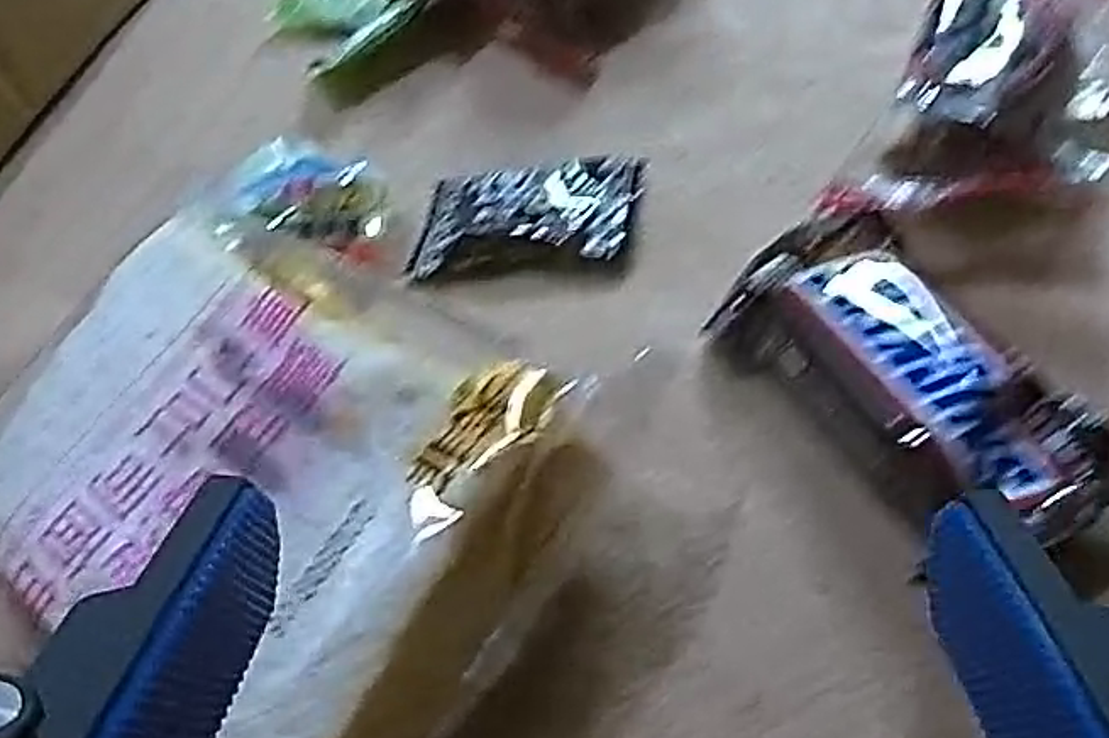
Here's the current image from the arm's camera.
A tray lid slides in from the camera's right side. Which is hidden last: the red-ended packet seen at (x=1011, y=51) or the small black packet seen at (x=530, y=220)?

the small black packet

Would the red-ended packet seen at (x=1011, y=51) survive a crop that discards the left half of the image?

yes

